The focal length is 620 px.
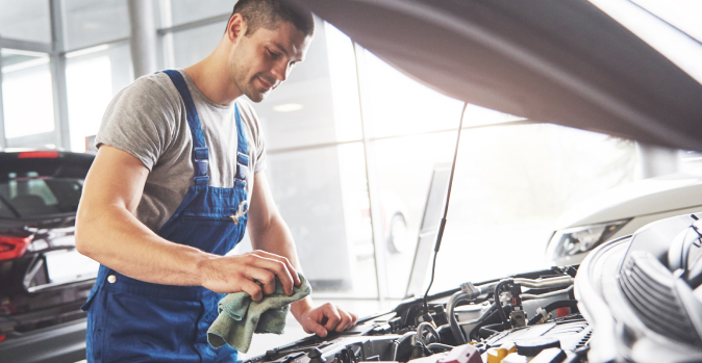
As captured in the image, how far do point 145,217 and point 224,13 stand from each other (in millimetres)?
5638

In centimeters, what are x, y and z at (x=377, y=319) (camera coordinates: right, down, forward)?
(7, 36, 159)

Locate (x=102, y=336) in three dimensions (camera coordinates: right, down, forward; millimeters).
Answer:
(-581, 363, 1419)

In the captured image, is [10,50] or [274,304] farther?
[10,50]

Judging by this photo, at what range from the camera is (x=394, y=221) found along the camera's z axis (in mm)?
6299

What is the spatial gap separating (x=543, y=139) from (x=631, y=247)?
0.34 m

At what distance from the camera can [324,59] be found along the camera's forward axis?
6075 mm

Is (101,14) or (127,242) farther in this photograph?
(101,14)

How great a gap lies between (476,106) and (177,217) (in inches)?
34.3

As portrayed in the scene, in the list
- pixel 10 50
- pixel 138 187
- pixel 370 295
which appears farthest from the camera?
pixel 10 50

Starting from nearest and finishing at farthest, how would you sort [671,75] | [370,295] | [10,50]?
1. [671,75]
2. [370,295]
3. [10,50]

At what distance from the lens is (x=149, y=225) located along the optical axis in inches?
58.0

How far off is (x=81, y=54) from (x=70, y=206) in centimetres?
584

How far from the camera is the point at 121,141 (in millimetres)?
1334

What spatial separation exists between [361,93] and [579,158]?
483 cm

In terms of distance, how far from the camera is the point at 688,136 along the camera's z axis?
0.70 meters

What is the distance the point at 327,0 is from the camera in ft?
2.36

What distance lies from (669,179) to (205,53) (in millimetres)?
5505

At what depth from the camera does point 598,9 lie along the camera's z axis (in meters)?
0.70

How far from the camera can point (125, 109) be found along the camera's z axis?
54.8 inches

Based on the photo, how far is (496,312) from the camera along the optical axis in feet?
4.82

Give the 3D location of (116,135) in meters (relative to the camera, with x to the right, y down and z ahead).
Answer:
(-0.52, -0.10, 1.34)

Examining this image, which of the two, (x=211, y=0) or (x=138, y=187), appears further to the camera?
(x=211, y=0)
